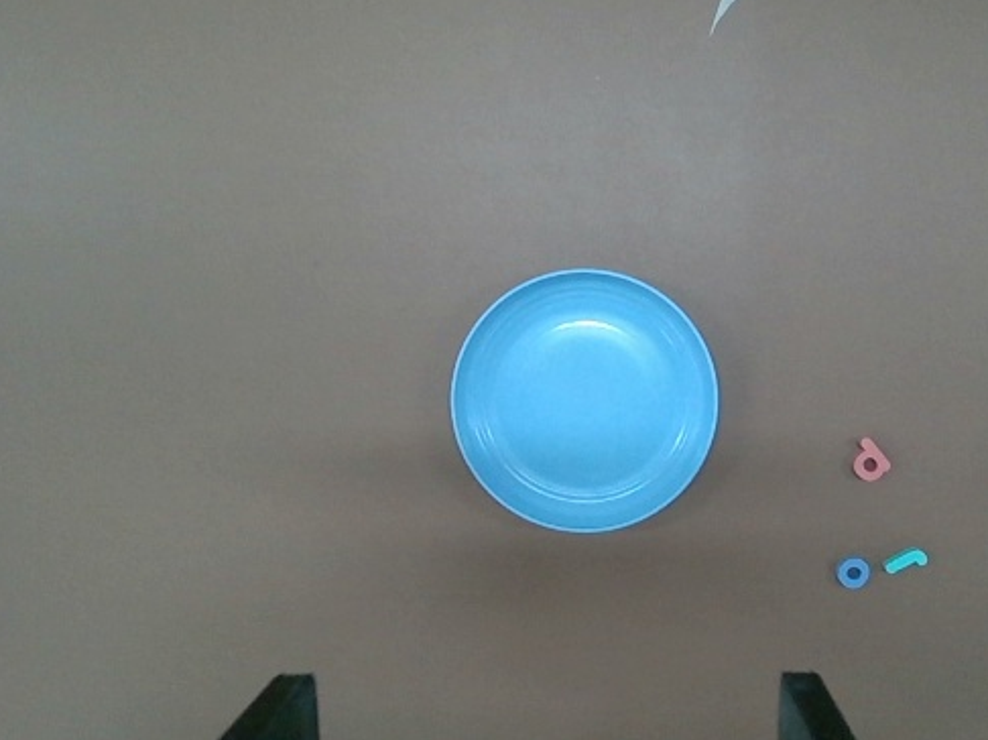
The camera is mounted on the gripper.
<question>Measure the width of the blue plate from the image.</question>
<answer>197mm</answer>
<question>How far away does the blue plate sit from the point where this was shot?</question>
<answer>605mm</answer>
